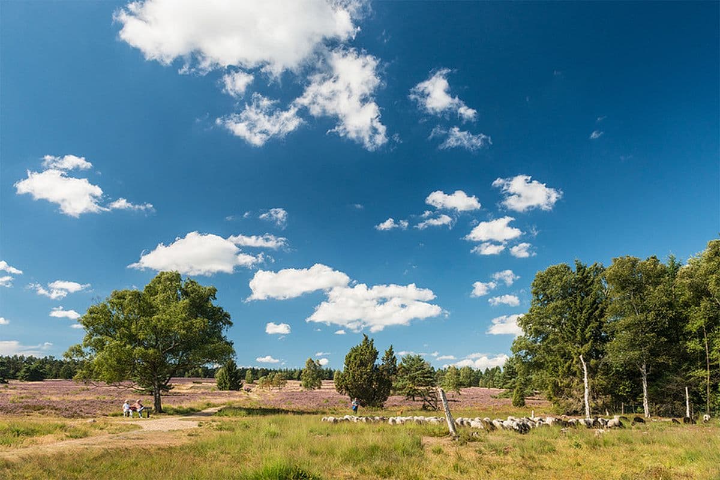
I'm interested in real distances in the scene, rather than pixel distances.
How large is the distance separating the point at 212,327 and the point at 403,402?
28539mm

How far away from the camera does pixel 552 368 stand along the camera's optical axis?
111 ft

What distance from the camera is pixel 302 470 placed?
908cm

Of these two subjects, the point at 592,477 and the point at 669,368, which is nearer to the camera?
the point at 592,477

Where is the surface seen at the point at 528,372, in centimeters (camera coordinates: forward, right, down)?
(3619, 1684, 1325)

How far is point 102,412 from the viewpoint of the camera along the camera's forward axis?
28.5m

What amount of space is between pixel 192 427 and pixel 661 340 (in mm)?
33086

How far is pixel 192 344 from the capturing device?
97.2 ft

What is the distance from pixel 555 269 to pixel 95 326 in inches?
1583

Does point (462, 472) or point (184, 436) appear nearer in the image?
point (462, 472)

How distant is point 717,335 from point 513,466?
2448 centimetres

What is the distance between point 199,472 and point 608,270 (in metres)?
32.7

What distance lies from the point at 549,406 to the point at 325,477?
39640mm

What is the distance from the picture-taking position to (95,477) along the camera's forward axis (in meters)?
9.21

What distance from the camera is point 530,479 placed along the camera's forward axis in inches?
393

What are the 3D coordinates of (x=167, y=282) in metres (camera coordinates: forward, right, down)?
(30.61, -16.27, 3.57)

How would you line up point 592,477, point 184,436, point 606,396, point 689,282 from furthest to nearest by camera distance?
point 606,396 → point 689,282 → point 184,436 → point 592,477

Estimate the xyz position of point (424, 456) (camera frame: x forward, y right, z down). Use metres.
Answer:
(12.38, 2.20, 7.38)

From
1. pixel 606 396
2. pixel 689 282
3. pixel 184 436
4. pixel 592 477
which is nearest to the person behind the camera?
pixel 592 477

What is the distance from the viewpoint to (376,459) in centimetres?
1170

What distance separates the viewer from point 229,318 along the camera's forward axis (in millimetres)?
32875

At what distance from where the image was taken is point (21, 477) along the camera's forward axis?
351 inches

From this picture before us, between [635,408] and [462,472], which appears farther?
[635,408]
